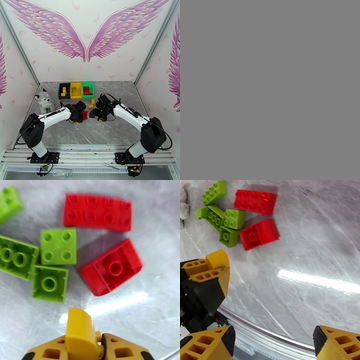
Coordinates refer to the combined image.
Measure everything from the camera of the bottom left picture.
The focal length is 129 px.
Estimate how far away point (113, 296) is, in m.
0.143
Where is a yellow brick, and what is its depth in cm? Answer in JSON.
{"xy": [79, 327], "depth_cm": 6.9}
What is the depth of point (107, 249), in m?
0.132
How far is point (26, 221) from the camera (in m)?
0.116
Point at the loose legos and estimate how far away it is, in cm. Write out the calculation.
Position in the image: (59, 245)
Edges: (58, 228), (58, 265)
Apparent size = 265 − 228 = 37 px
Real size ≈ 3.2 cm
Depth = focal length × real size ÷ apparent size = 129 × 3.2 ÷ 37 = 11.2 cm
